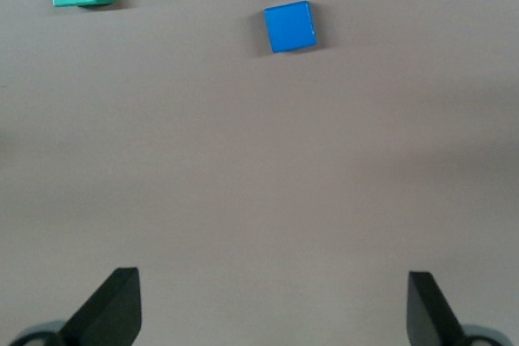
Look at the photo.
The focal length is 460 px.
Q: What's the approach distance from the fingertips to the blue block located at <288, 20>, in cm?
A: about 34.1 centimeters
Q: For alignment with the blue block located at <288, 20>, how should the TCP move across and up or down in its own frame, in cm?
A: 0.7 centimeters to the left, 12.3 centimeters up
